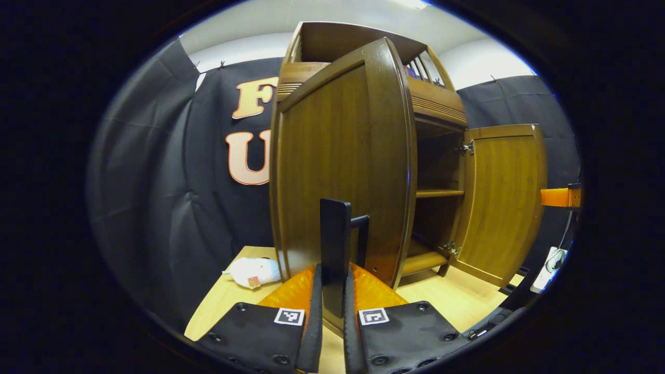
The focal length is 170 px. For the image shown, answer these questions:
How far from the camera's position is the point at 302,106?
9.66 inches

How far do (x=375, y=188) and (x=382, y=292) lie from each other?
95mm

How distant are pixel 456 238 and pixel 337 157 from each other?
53.1 centimetres

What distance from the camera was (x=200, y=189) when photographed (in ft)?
2.27

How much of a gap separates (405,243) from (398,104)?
5.04 inches

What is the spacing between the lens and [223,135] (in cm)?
69.6

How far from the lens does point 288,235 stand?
32.2 centimetres

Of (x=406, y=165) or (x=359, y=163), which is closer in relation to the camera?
(x=406, y=165)

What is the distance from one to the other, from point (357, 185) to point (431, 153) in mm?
546

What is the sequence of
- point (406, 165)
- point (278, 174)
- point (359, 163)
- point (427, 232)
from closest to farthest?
1. point (406, 165)
2. point (359, 163)
3. point (278, 174)
4. point (427, 232)

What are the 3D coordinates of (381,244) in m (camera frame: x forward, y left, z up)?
(0.134, -0.042, -0.055)

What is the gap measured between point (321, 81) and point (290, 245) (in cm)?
34.7

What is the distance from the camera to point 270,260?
0.54 m

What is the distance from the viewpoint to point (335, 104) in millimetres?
177

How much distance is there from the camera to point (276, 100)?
296mm

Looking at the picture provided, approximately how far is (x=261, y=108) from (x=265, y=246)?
0.86 metres

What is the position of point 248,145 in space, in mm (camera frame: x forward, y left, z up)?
(727, 423, 250)

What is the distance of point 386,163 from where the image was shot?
0.420 ft

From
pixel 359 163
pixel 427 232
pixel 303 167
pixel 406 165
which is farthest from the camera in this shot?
pixel 427 232

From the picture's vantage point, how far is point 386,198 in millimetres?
131

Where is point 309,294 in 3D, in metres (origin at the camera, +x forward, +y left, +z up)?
(0.084, 0.015, -0.075)

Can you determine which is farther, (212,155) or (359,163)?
(212,155)

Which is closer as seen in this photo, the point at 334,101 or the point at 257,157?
the point at 334,101
